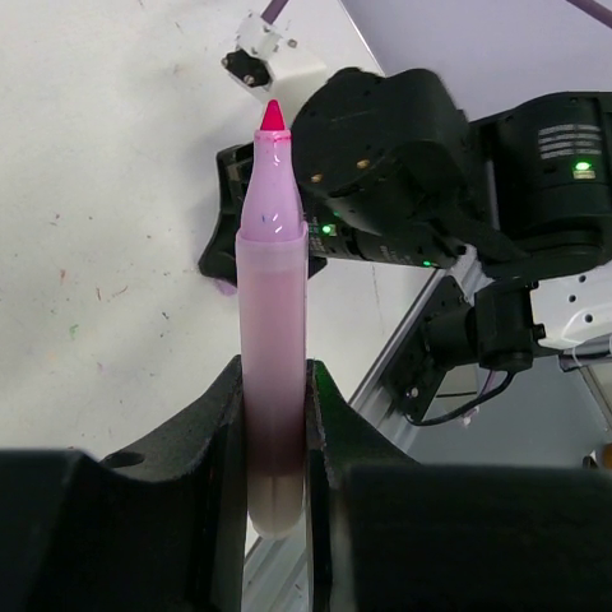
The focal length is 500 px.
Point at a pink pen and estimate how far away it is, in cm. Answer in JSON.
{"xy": [273, 332], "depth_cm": 10.3}
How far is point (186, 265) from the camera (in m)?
0.406
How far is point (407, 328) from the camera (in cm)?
56.9
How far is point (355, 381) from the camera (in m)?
0.504
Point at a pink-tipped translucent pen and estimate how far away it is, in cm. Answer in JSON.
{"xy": [270, 256], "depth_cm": 9.6}
